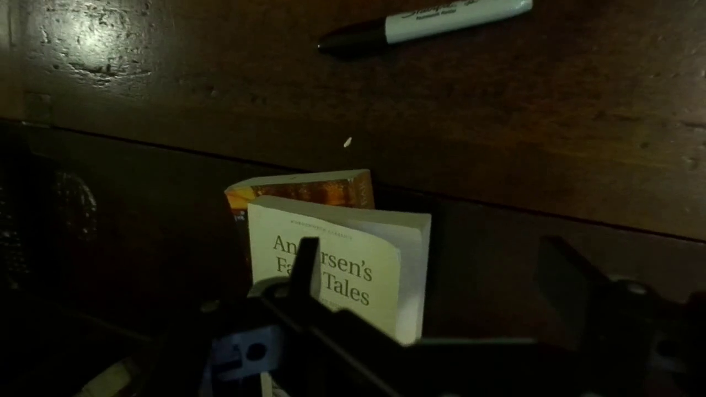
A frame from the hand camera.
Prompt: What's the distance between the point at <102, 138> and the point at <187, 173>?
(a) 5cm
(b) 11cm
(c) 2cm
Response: (b)

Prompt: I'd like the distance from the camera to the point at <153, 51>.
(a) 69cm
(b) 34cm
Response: (b)

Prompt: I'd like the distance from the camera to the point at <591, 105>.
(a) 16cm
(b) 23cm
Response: (b)

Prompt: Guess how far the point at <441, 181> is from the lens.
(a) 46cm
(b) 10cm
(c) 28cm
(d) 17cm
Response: (c)

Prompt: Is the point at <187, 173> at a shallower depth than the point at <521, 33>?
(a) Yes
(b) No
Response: (b)

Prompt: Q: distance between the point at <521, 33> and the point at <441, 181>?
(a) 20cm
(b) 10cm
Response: (b)

